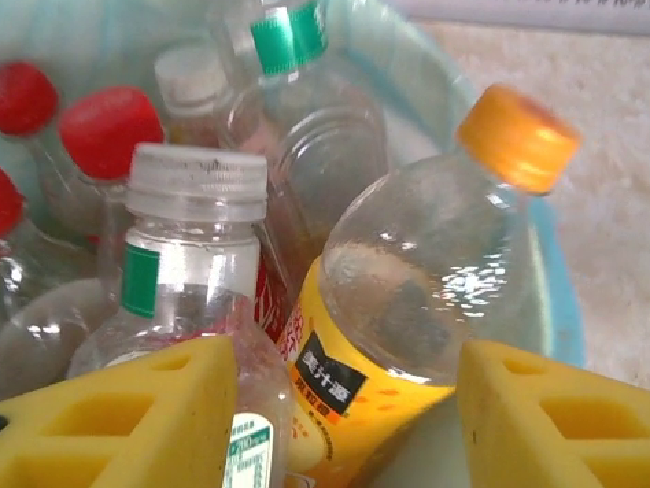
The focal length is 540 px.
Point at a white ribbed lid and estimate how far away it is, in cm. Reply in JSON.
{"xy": [180, 183], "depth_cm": 15.1}
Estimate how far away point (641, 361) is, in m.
0.51
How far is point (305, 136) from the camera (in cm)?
19.0
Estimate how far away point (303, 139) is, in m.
0.19
